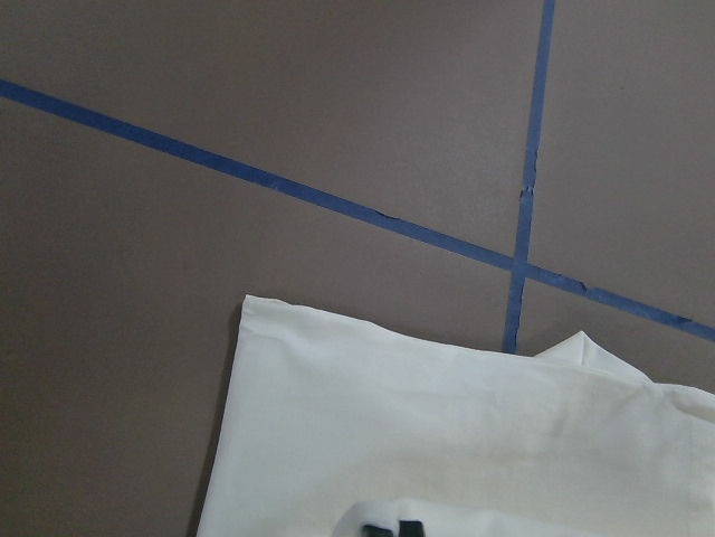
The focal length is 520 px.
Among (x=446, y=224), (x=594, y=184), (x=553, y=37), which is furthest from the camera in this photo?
(x=553, y=37)

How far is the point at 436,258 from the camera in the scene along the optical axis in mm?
327

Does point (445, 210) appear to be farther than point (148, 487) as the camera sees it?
Yes

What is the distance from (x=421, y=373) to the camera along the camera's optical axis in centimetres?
29.2

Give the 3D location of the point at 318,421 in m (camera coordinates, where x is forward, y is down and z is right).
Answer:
(0.275, 0.079, -0.021)

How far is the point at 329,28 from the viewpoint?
360mm

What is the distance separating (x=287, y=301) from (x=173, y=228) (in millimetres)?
74

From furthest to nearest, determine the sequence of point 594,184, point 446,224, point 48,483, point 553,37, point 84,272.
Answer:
point 553,37 → point 594,184 → point 446,224 → point 84,272 → point 48,483

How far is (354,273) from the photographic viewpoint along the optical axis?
1.011ft

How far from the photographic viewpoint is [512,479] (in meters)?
0.29

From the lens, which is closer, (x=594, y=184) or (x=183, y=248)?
(x=183, y=248)

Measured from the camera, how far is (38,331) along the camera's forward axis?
257mm

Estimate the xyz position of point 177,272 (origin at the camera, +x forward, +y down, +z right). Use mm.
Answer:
(281, 0, -98)

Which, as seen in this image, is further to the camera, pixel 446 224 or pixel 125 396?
pixel 446 224

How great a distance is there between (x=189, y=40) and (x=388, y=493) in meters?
0.29

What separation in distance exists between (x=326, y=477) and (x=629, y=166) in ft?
1.05

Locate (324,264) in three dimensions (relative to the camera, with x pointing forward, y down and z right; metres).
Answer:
(0.305, -0.004, -0.020)

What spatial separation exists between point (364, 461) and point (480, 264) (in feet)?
0.47

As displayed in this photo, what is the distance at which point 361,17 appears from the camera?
371 mm

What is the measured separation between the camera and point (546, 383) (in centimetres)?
30.4

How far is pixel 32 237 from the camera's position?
269 mm

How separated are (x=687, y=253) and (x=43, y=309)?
425 mm

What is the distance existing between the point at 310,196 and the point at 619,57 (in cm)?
30.4
